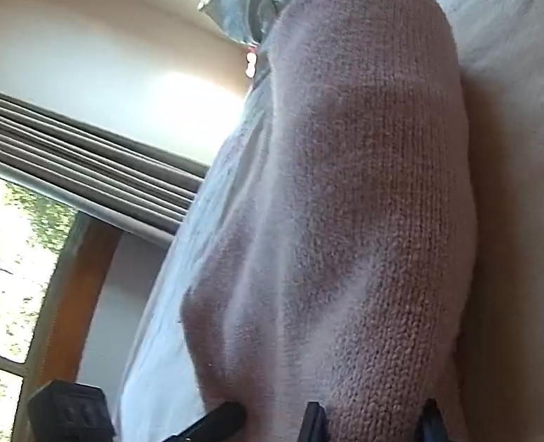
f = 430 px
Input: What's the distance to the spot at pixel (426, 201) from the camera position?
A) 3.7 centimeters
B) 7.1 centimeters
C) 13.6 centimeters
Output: C)
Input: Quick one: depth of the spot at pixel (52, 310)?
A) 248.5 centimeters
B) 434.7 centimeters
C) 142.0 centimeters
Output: C)
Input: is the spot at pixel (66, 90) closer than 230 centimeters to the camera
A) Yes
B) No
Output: A)
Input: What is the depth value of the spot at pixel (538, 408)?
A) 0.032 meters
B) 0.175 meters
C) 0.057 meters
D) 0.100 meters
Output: D)
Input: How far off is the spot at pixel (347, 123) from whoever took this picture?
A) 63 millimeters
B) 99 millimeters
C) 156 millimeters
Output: C)
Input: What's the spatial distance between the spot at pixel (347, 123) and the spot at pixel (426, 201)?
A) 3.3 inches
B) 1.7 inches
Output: B)
